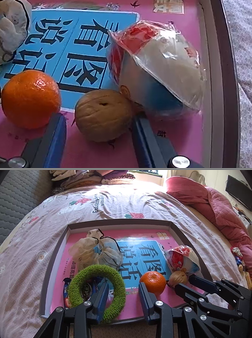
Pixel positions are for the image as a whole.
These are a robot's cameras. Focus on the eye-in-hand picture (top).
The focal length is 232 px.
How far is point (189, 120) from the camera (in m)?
0.14
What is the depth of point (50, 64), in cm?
19.2
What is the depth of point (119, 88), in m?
0.14
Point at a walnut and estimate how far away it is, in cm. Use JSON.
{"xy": [103, 120], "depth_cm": 12.6}
